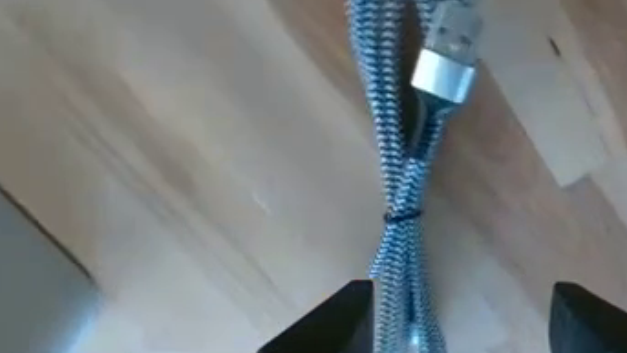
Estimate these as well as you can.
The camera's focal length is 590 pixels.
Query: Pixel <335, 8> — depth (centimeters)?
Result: 17.7 cm
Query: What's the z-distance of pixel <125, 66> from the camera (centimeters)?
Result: 20.6 cm
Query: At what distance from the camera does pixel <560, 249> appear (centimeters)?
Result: 18.9 cm
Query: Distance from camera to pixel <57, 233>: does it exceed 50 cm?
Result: No
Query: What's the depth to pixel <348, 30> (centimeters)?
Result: 17.8 cm
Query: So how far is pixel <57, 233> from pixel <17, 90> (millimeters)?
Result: 57 mm
